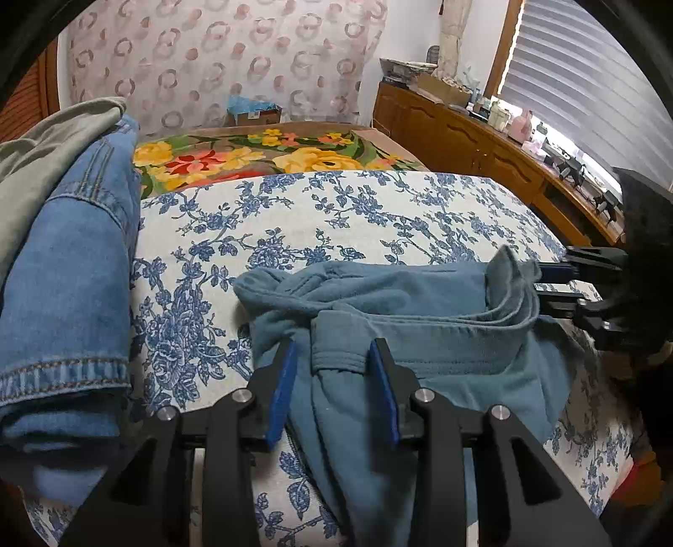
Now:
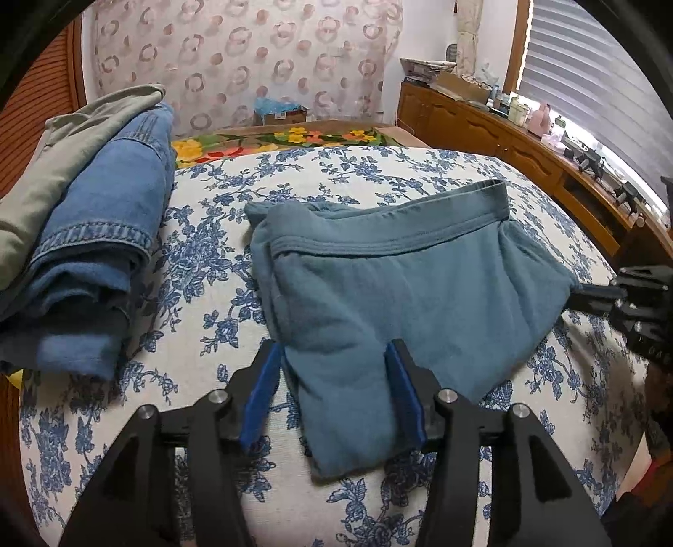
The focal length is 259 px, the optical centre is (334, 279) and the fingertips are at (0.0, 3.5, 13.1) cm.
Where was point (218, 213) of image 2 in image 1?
[197, 272]
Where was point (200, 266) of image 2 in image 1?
[187, 357]
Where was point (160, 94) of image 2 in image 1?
[119, 111]
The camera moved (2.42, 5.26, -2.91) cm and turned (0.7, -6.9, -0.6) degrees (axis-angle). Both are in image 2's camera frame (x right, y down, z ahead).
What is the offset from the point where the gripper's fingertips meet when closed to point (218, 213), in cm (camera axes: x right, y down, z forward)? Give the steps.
Same point in image 1: (197, 272)
Lens distortion: too large to triangulate
Depth ≈ 19.7 cm
Right of the camera ≈ -9.7 cm
Down from the camera ≈ -5.6 cm
From the fingertips = (right, down, depth) − fingertips = (-9.7, -5.6, 19.7) − (0.0, 3.5, 13.1) = (-9.7, -9.1, 6.6) cm
Is that point where the fingertips would close? no
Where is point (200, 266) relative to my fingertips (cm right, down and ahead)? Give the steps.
Same point in image 1: (187, 357)
Lens distortion: too large to triangulate
Depth ≈ 15.9 cm
Right of the camera ≈ -9.1 cm
Down from the camera ≈ -0.9 cm
From the fingertips = (right, down, depth) − fingertips = (-9.1, -0.9, 15.9) − (0.0, 3.5, 13.1) = (-9.1, -4.4, 2.8) cm
Is that point where the fingertips would close? no
